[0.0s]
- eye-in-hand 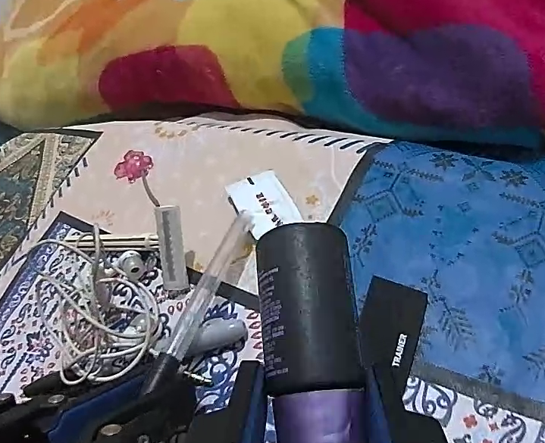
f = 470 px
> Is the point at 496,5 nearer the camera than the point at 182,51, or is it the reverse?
point at 496,5
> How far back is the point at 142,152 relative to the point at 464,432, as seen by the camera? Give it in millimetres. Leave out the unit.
169
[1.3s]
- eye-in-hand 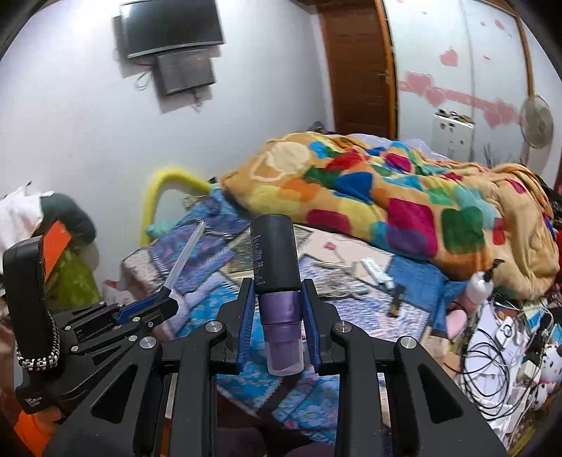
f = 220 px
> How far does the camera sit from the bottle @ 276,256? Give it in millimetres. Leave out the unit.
112
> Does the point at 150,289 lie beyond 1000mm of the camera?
no
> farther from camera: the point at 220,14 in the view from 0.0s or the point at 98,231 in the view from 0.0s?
point at 220,14 in the view from 0.0s
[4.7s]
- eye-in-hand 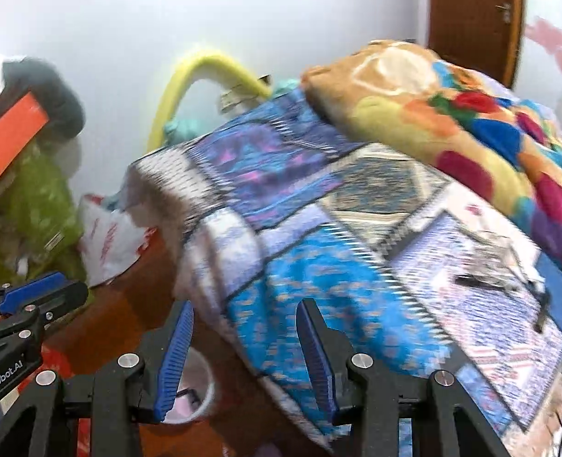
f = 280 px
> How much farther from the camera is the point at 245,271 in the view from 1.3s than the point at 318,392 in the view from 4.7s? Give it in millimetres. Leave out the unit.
442
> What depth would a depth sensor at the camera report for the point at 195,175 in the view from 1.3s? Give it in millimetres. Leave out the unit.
1383
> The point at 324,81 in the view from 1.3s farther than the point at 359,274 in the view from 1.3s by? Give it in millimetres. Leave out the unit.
1851
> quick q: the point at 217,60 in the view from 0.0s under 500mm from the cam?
yes
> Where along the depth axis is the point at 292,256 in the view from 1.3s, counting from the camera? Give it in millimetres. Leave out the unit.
115
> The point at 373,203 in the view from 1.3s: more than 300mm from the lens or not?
yes
